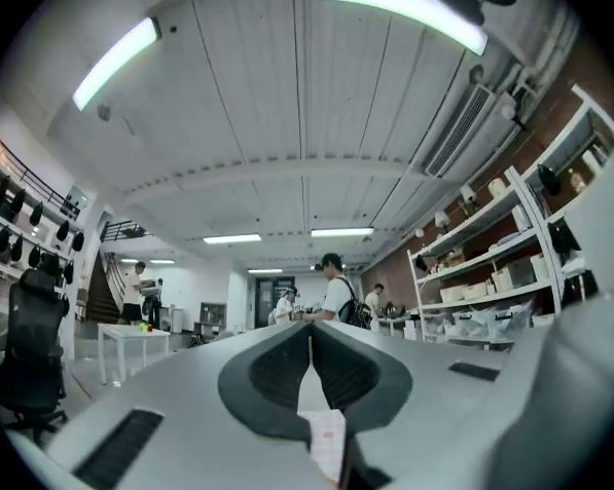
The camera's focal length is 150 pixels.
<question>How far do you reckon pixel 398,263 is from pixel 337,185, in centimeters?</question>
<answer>301.3 cm</answer>
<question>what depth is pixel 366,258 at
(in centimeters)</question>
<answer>557.5 cm</answer>
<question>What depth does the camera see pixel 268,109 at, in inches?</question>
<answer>49.5 in</answer>
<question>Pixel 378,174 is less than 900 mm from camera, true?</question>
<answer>no</answer>
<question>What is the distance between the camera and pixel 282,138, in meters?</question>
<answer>1.589 m</answer>
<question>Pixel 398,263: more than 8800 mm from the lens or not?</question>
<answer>no</answer>
